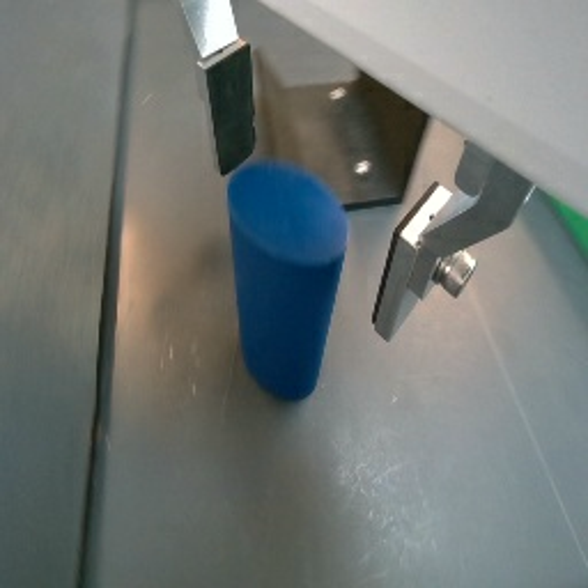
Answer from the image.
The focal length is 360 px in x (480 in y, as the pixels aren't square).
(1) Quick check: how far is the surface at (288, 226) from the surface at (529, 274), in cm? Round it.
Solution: 22
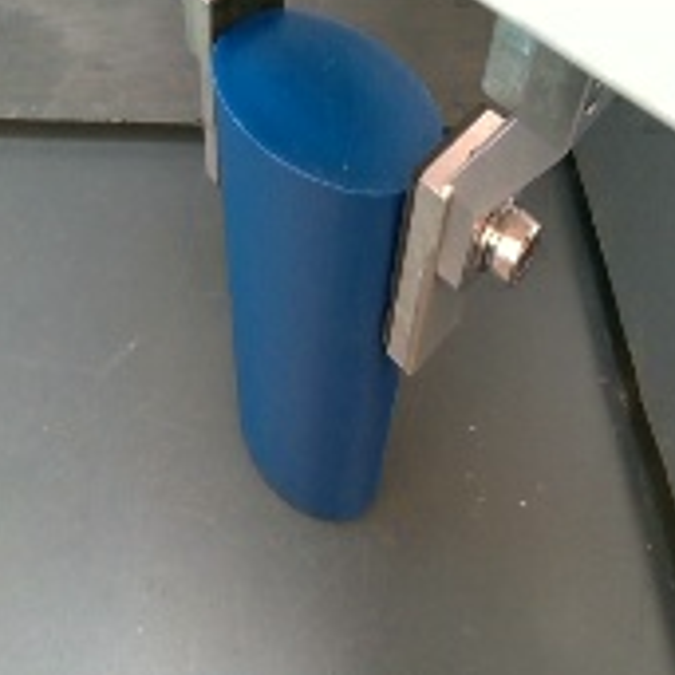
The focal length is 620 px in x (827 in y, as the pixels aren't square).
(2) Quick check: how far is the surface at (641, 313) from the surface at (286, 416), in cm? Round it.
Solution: 13
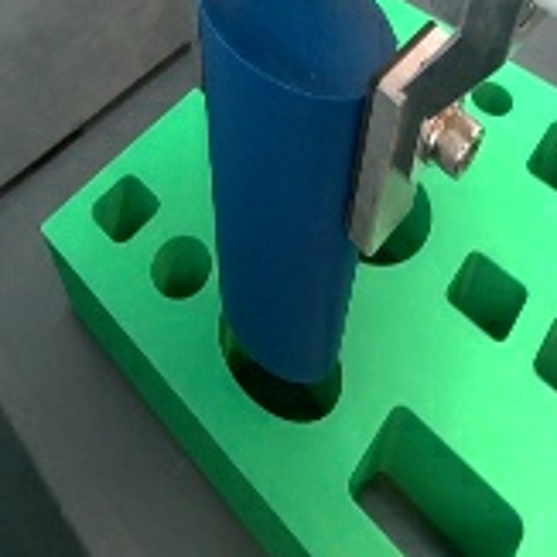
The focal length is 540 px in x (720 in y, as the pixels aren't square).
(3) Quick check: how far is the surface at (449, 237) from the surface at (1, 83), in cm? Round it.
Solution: 27
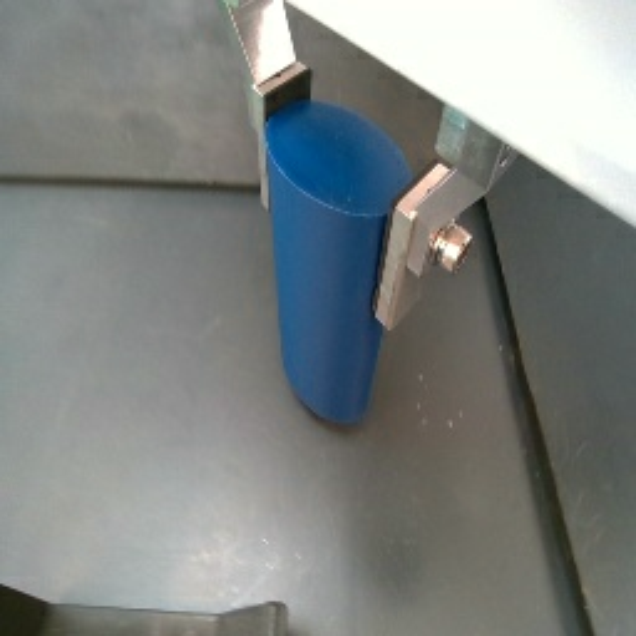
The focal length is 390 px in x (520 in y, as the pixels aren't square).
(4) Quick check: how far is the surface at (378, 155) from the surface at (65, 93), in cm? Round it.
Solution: 26
